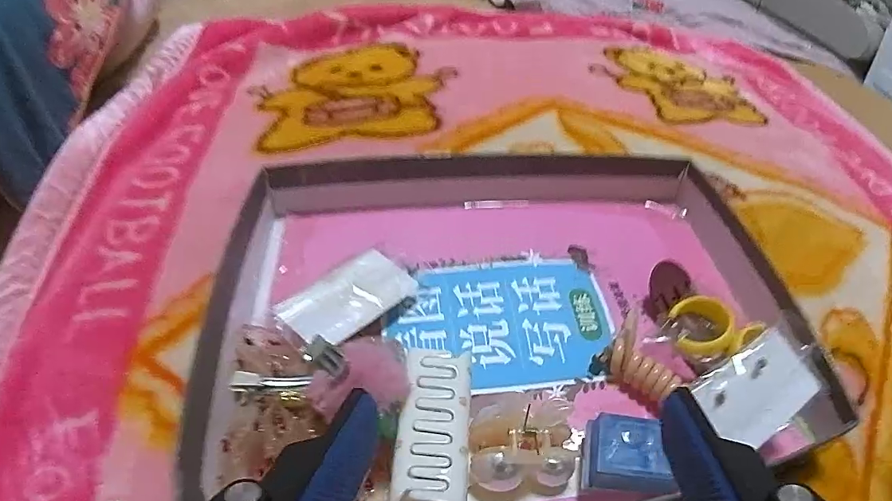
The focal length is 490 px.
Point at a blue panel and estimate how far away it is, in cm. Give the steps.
Location: (518, 327)
Opposite edges: (389, 336), (609, 316)
Size in the image = sqrt((609 - 389)**2 + (336 - 316)**2) = 221 px
Real size ~ 11.9 cm
Distance from the camera = focal length * real size / size in the image = 490 * 11.9 / 221 = 26.4 cm
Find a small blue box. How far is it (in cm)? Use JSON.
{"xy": [630, 455], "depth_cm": 18.7}
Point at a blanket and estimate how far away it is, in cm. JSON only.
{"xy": [119, 264], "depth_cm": 25.4}
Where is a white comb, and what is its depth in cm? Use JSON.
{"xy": [434, 447], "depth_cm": 16.9}
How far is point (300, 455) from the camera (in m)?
0.087
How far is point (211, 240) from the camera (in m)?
0.280
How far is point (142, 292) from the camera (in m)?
0.242
